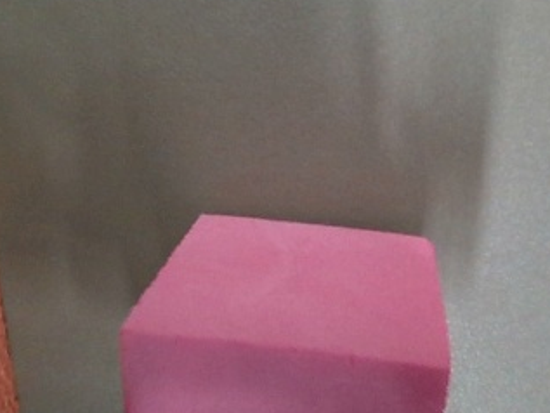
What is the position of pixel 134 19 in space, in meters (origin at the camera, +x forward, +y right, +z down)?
(0.165, -0.034, -0.045)

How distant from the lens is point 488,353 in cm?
18.0

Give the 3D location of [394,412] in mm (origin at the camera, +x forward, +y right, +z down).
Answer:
(115, 21, 36)

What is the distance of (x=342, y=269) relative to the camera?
0.14 meters

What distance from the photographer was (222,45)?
16.5 centimetres

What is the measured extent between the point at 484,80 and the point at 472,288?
0.180 feet

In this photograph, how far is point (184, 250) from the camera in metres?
0.15

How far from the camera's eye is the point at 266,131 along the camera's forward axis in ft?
0.56

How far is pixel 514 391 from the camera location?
18.3 centimetres

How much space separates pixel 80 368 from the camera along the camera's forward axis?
0.19 meters

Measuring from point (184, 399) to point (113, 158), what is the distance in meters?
0.08

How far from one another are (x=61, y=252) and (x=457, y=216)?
0.10m

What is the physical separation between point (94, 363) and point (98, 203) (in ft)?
0.15

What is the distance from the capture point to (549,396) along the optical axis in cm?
18.2

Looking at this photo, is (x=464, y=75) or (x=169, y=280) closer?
(x=169, y=280)

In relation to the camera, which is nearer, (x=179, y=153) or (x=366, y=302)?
(x=366, y=302)

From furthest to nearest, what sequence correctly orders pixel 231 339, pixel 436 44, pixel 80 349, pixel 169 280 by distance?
pixel 80 349 → pixel 436 44 → pixel 169 280 → pixel 231 339

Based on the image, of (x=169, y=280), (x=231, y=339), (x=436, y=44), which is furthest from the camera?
(x=436, y=44)

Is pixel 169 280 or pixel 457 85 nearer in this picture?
pixel 169 280

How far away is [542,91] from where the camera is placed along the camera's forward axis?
16.0cm

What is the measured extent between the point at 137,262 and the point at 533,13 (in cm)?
11.9

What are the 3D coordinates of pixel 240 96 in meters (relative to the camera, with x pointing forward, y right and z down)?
(0.168, -0.008, -0.027)
